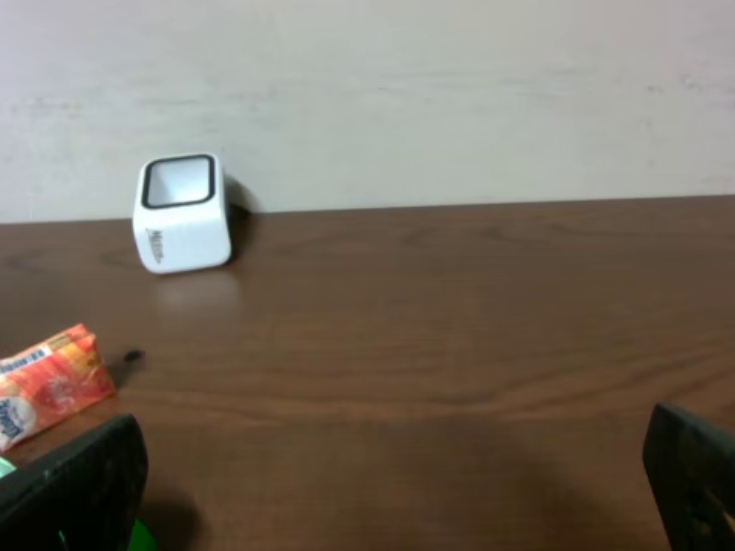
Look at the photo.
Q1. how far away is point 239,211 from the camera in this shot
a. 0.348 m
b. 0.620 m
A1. b

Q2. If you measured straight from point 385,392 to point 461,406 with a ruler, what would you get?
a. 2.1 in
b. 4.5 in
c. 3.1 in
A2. a

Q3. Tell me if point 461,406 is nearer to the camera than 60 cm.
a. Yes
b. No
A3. a

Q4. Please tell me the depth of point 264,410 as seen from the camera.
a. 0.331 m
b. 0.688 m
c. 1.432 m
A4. a

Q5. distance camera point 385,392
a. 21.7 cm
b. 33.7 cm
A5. b

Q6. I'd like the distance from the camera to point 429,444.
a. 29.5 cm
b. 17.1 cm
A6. a

